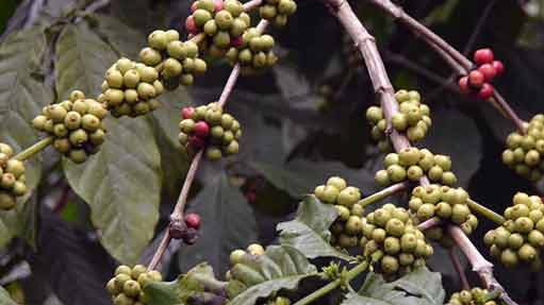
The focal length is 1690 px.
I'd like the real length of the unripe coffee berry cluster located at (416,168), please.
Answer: Around 0.045 m, longest side.
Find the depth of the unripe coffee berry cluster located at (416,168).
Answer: Around 0.976 m.
